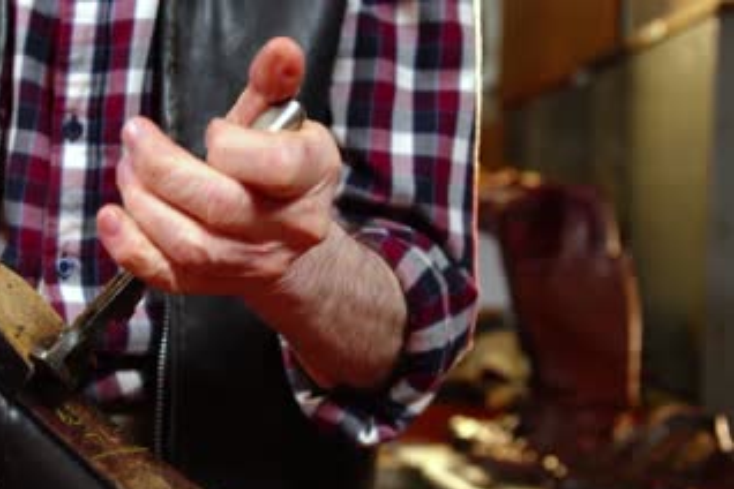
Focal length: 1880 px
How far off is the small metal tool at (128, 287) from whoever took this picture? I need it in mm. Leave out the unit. 932
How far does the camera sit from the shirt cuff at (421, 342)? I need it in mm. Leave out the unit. 1158
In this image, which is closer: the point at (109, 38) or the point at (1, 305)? point at (1, 305)
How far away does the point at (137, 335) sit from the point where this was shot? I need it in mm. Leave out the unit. 1198
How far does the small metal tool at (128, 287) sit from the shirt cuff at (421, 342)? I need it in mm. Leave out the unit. 287
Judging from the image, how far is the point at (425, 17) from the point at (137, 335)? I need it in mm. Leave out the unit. 284
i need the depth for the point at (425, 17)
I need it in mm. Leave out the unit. 1234
